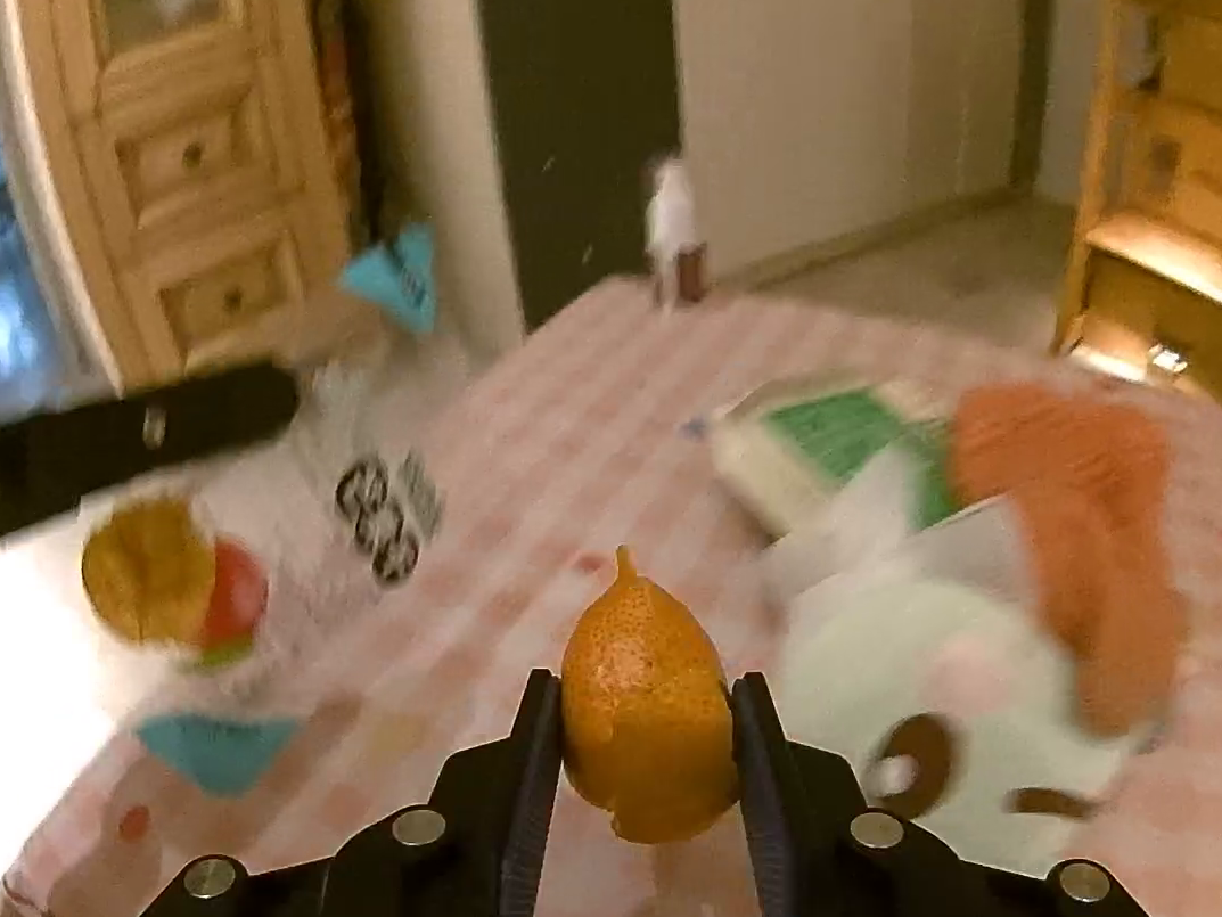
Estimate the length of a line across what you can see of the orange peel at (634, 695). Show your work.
Physical span ≈ 2.7 cm
Endpoints: (562, 703), (727, 687)
Span in the image = sqrt((727 - 562)^2 + (703 - 687)^2) = 166 px
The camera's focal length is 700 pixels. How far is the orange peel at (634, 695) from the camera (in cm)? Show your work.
Distance = focal length * physical span / span in the image = 700 * 2.7 / 166 = 11.4 cm
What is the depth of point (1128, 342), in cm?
114.2
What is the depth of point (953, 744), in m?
0.16
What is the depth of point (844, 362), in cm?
36.0
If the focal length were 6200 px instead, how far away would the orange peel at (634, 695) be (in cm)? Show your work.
Distance = focal length * physical span / span in the image = 6200 * 2.7 / 166 = 100.8 cm
